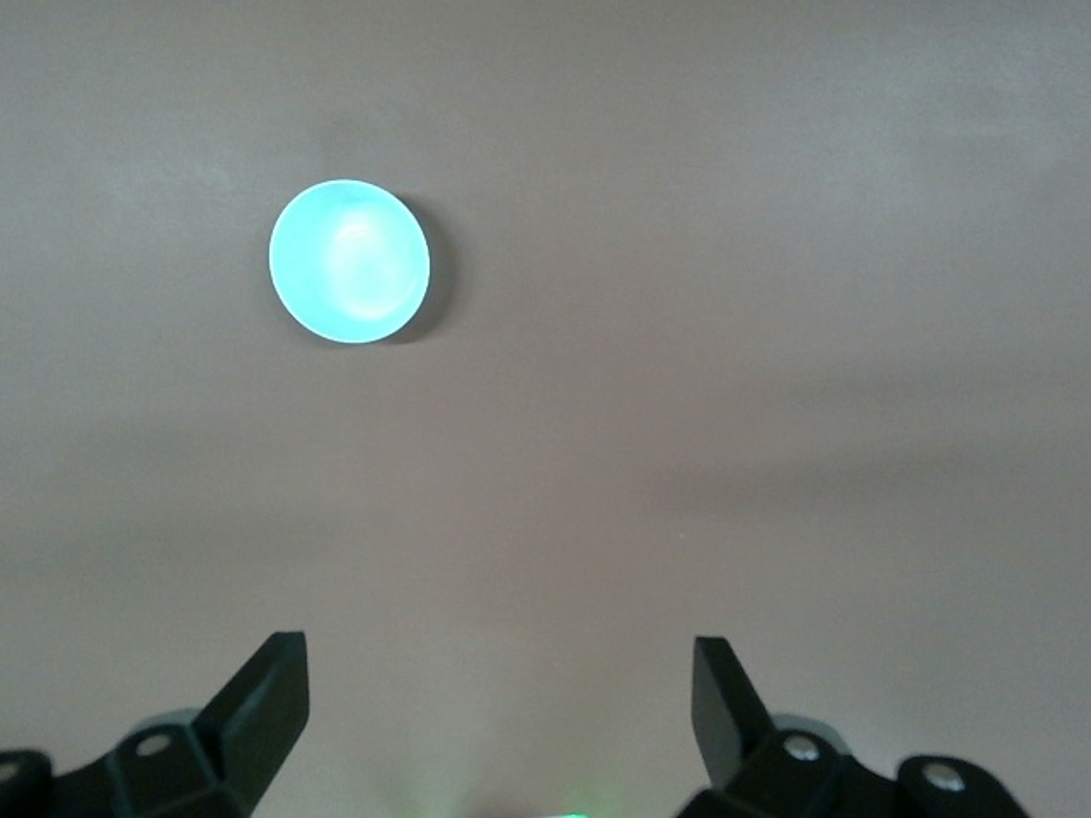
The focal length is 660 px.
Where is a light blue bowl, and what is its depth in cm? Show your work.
Location: (346, 246)
Opposite edges: (349, 181), (349, 341)
Size in pixels = 341 - 181 = 160 px
Real size ≈ 12.0 cm
Depth = focal length · real size / size in pixels = 660 · 12.0 / 160 = 49.5 cm
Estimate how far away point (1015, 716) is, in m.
0.627
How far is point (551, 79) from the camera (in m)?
0.500
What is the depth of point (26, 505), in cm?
58.0
